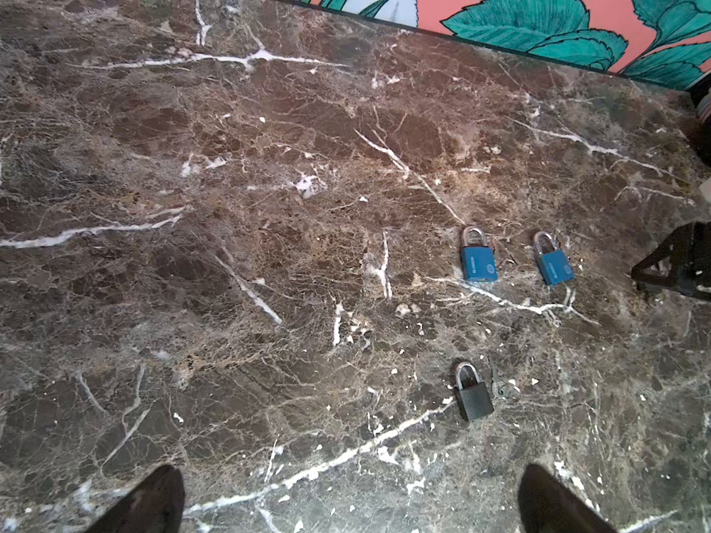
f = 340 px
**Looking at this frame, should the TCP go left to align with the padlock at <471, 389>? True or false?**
False

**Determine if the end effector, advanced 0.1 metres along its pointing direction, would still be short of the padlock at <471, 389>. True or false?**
True

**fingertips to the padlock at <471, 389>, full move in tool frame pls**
Right 0.122 metres, down 0.142 metres, forward 0.192 metres

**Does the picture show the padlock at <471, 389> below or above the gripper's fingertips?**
Above

